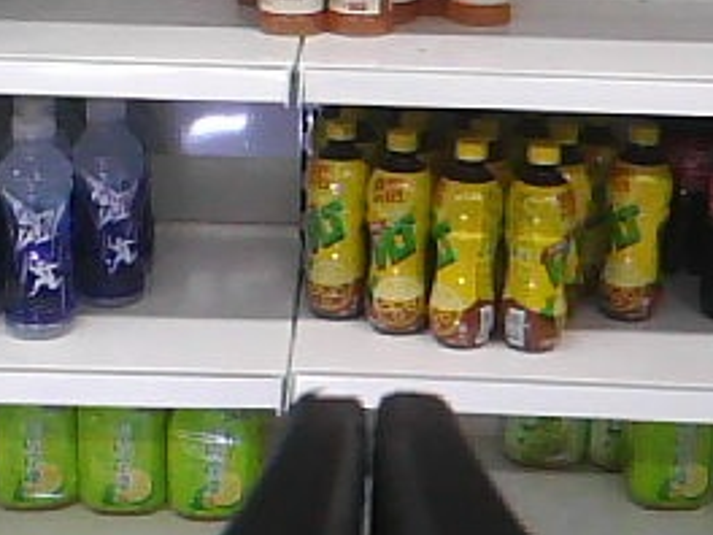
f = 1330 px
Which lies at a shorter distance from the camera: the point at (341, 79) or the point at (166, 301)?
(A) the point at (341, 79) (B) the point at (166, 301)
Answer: A
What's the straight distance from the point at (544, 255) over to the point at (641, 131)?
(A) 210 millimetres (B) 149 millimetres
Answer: B
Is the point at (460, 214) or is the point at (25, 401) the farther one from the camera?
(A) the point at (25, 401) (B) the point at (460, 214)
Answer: A
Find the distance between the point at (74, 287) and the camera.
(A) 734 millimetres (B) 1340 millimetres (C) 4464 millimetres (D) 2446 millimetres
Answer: B
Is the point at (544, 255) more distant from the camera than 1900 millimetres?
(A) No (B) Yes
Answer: A
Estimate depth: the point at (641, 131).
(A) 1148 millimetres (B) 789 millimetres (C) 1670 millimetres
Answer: A
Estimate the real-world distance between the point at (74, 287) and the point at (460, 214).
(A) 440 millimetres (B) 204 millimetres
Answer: A
